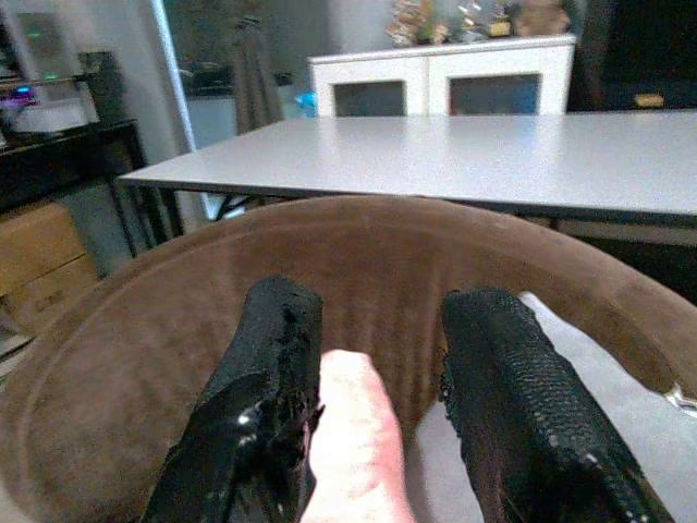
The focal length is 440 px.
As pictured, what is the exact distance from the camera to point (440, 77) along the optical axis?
121.8cm

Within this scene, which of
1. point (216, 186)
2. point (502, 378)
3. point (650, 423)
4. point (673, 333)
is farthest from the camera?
point (216, 186)

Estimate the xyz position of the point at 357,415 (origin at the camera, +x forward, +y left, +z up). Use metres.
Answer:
(0.322, -0.005, -0.114)

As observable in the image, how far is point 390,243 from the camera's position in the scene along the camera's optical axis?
0.574 meters

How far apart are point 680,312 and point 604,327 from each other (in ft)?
0.227

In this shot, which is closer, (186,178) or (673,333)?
(673,333)

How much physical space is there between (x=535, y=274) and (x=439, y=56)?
904mm

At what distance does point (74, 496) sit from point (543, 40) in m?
1.283

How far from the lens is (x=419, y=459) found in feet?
1.138

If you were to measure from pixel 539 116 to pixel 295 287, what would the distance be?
1180 mm

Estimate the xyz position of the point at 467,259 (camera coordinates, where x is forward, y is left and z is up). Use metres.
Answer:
(0.529, -0.139, -0.002)

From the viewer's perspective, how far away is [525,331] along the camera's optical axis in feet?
0.236

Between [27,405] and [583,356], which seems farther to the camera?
[27,405]

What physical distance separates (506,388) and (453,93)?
50.28 inches

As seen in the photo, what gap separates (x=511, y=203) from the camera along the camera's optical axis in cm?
61.2

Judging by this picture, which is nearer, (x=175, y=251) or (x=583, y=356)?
(x=583, y=356)

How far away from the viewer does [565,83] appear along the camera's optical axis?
1.107 metres

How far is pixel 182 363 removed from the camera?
0.603 m

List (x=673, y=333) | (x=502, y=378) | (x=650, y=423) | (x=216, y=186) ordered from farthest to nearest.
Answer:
1. (x=216, y=186)
2. (x=673, y=333)
3. (x=650, y=423)
4. (x=502, y=378)

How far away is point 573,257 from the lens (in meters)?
0.492

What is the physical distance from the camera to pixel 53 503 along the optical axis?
0.549 metres

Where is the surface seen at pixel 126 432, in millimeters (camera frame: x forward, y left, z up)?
(578, 294, -227)

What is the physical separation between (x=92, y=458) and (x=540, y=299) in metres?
0.576
